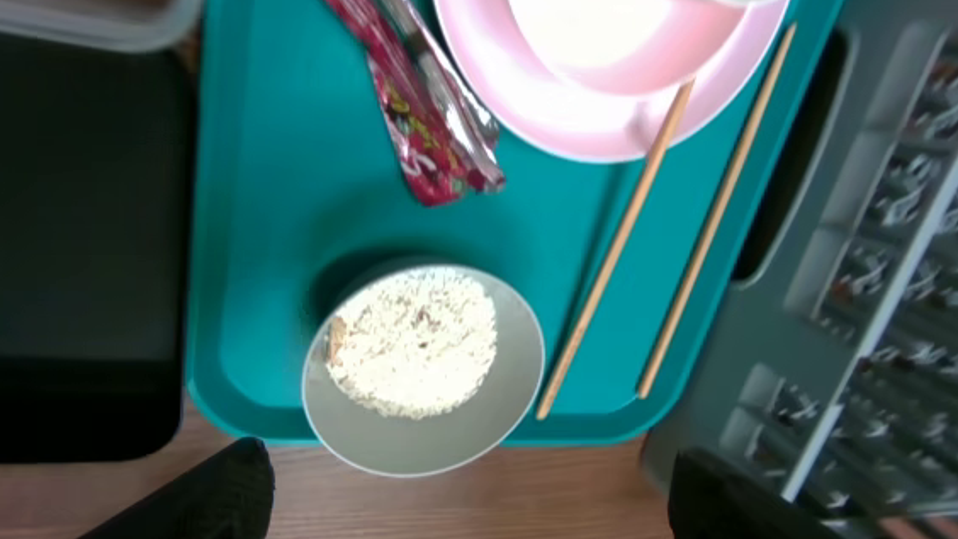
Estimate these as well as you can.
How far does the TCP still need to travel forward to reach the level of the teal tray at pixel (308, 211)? 18.2 centimetres
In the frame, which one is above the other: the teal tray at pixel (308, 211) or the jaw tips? the teal tray at pixel (308, 211)
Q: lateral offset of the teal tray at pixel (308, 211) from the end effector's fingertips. 8.0 centimetres left
